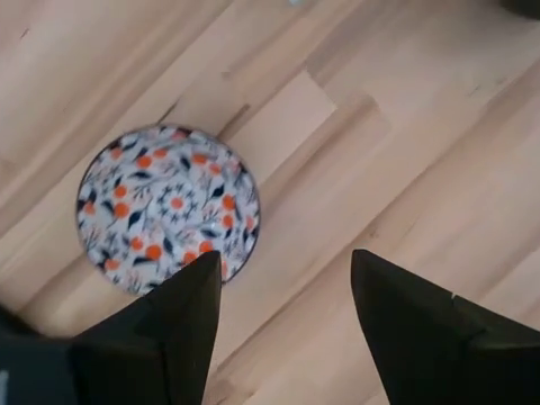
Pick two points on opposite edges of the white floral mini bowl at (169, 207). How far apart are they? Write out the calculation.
Actual span ≈ 12.2 cm
Opposite edges: (78, 219), (257, 194)
Apparent span = √((257 - 78)² + (219 - 194)²) = 181 px
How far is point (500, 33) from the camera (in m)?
0.306
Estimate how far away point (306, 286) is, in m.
0.328
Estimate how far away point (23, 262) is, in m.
0.300
